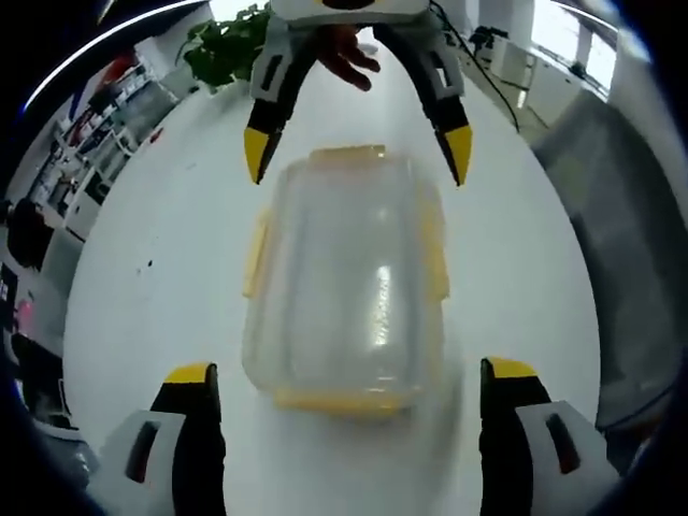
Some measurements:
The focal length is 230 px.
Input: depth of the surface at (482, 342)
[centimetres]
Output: Around 16 cm
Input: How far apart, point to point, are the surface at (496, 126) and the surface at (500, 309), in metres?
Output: Around 0.32 m
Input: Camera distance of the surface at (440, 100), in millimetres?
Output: Around 113 mm
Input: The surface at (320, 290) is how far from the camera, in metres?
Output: Around 0.19 m
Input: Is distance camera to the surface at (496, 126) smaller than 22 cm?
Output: No
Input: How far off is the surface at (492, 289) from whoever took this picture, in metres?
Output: Around 0.18 m
